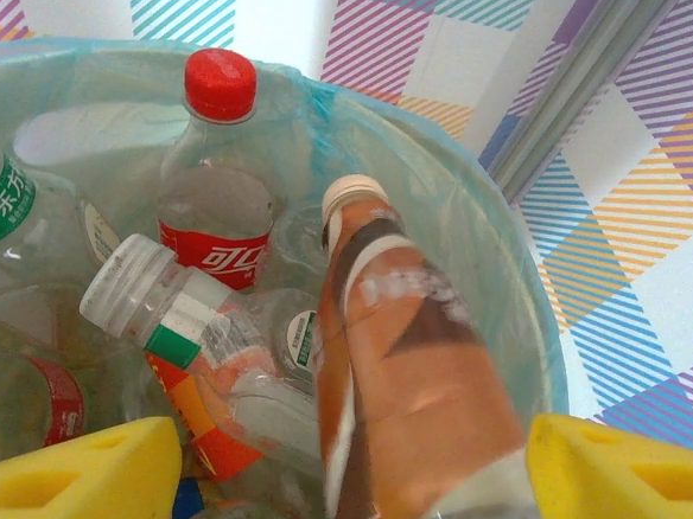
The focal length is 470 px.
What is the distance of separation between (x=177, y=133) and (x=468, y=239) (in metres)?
0.15

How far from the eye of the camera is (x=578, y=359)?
18.44 inches

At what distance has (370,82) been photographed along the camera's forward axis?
0.48 m

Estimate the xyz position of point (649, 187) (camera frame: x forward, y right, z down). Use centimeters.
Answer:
(40.6, 26.5, -6.3)

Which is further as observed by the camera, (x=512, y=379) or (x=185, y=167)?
(x=185, y=167)

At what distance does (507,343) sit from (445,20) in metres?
0.36

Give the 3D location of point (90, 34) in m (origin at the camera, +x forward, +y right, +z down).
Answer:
(0.415, -0.229, -0.202)

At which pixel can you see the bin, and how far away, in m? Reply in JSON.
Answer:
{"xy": [476, 234], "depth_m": 0.204}

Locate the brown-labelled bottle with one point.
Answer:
(409, 369)

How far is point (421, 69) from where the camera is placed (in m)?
0.47

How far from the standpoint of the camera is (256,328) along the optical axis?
0.19m

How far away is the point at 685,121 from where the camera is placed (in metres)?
0.38

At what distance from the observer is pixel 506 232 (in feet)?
0.66

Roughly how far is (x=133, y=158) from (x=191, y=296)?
102 mm

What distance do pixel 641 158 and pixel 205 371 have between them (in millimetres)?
419

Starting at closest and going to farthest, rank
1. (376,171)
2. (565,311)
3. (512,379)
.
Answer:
(512,379), (376,171), (565,311)

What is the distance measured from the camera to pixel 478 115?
525 mm

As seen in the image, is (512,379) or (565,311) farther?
(565,311)

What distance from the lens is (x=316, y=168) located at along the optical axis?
245 millimetres
